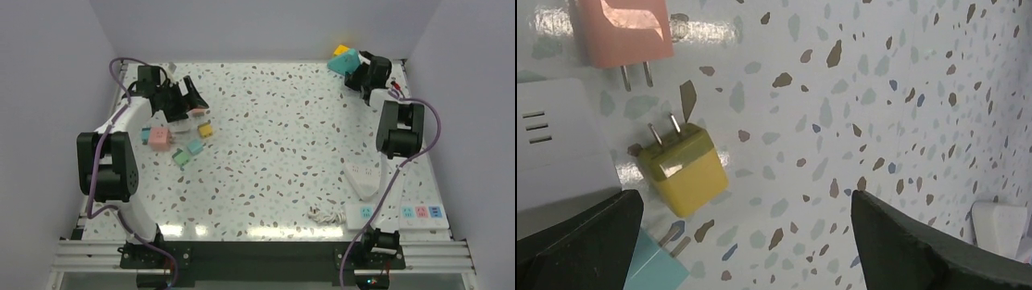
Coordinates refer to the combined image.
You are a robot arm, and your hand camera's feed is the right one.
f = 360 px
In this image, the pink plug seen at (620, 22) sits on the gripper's left.
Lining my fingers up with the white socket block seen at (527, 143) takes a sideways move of 0.080 meters to the left.
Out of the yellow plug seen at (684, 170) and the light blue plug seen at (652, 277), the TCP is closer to the yellow plug.
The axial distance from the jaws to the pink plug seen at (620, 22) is 0.078 meters.
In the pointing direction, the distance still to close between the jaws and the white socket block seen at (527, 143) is 0.006 meters.
